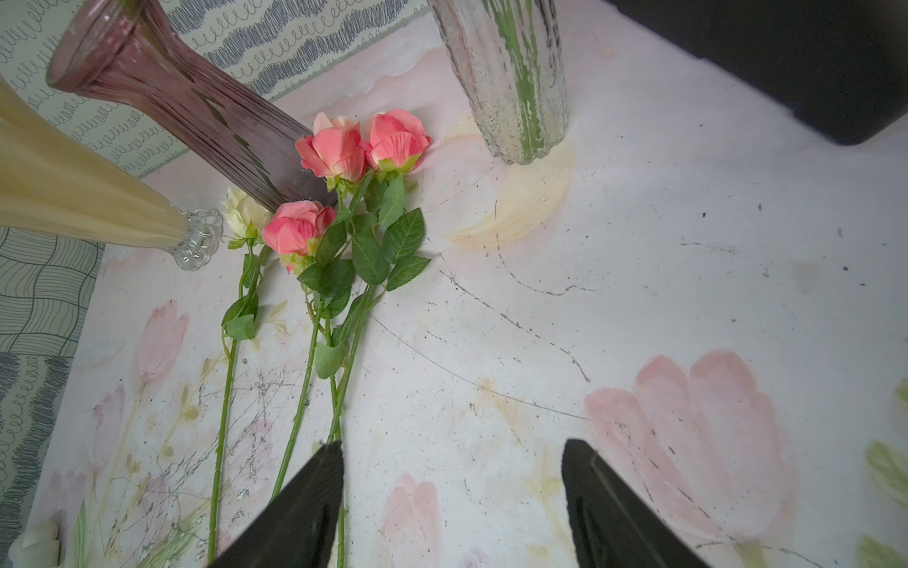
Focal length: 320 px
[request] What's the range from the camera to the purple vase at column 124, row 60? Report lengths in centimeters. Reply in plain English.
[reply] Along the camera's viewing axis, the purple vase at column 124, row 60 is 21.2 cm out.
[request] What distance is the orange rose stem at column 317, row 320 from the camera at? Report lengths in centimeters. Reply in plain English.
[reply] The camera is separated from the orange rose stem at column 317, row 320 by 32.4 cm.
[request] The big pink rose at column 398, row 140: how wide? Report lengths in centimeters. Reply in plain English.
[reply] To fit around the big pink rose at column 398, row 140, the fingers should spread 6.2 cm.
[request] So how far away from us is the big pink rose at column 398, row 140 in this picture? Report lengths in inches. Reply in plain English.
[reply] The range from the camera to the big pink rose at column 398, row 140 is 12.7 in.
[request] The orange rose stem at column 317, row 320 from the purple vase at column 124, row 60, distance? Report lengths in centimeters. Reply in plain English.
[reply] The real-world distance between the orange rose stem at column 317, row 320 and the purple vase at column 124, row 60 is approximately 22.4 cm.
